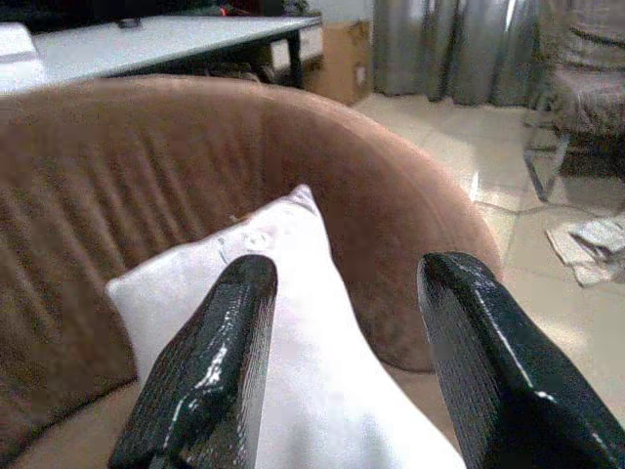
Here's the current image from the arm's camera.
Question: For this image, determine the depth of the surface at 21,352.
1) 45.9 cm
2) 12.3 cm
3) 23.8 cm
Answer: 1

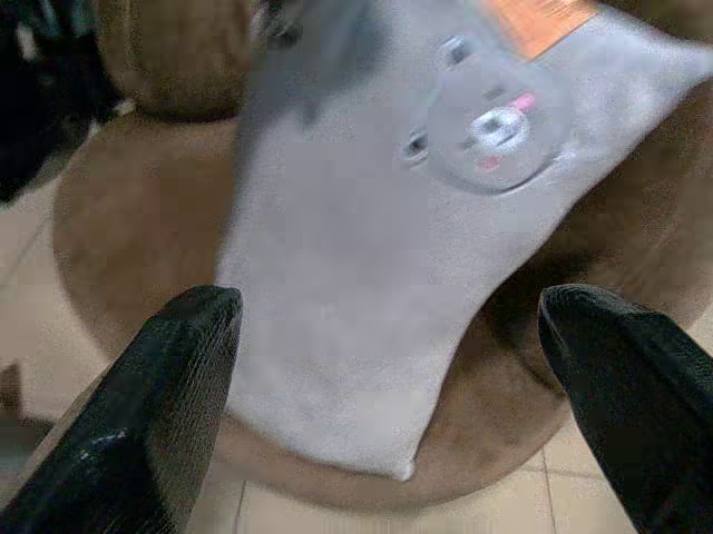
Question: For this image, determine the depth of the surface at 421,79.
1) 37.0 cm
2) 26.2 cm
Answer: 2

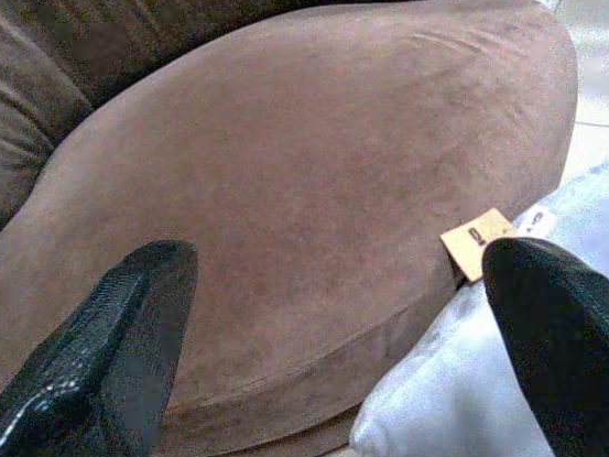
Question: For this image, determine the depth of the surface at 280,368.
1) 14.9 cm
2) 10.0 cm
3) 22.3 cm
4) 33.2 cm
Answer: 4

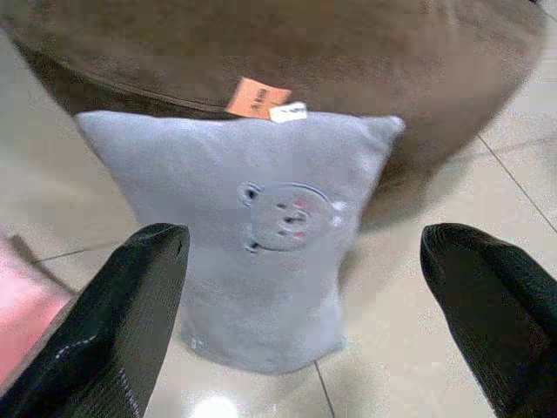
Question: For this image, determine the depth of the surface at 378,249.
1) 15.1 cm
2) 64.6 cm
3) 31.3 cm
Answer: 2

